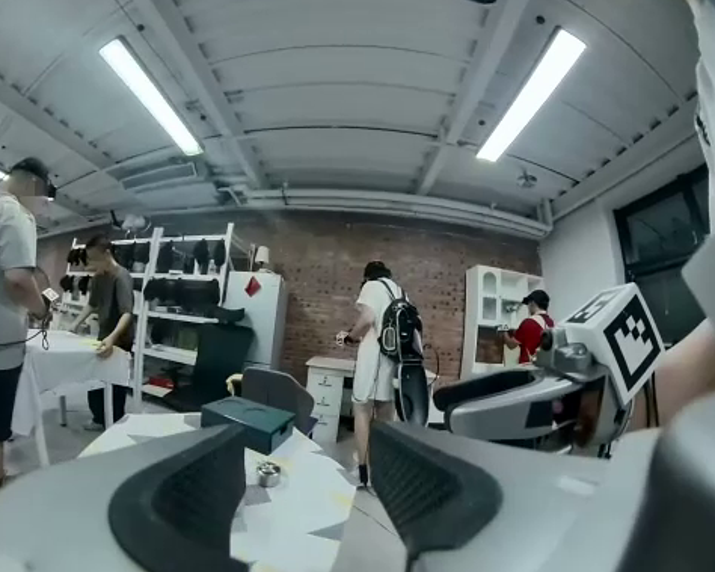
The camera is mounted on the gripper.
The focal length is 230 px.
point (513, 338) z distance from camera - 2.122 m
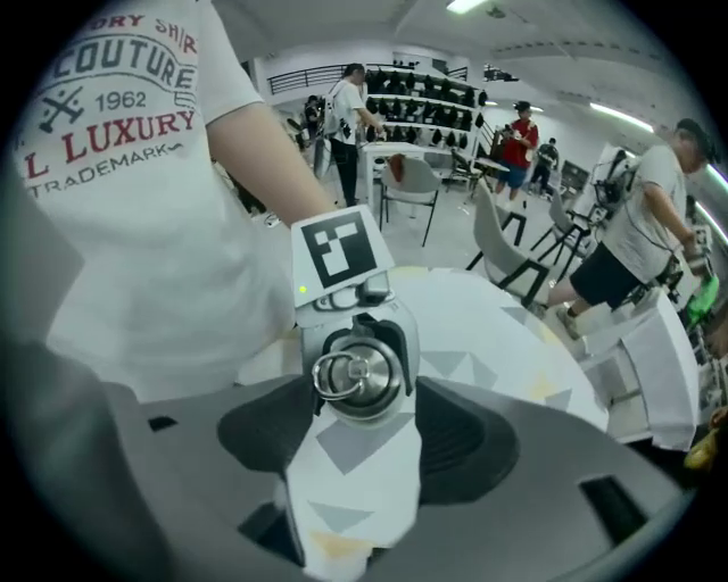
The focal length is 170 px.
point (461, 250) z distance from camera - 1.560 m
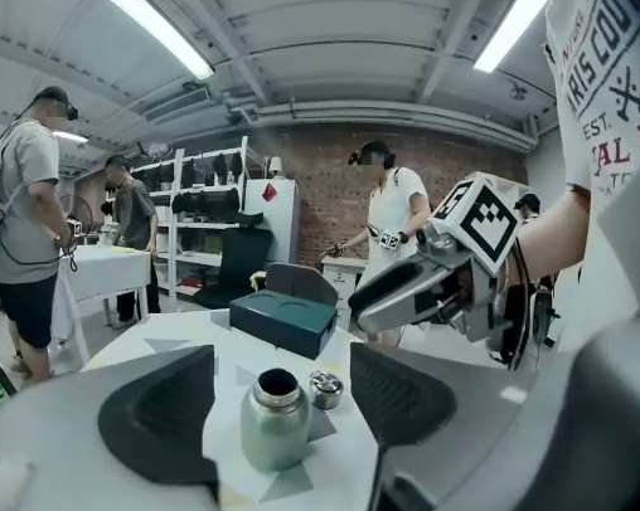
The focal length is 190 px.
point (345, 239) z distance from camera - 2.456 m
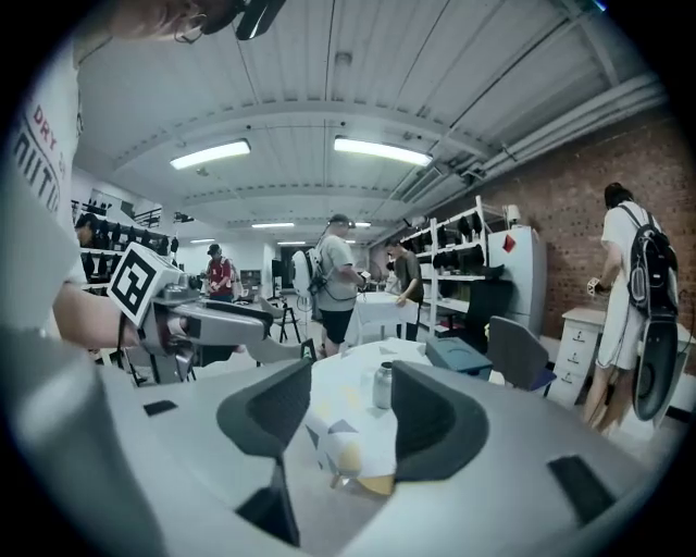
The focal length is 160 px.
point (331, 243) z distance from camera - 1.456 m
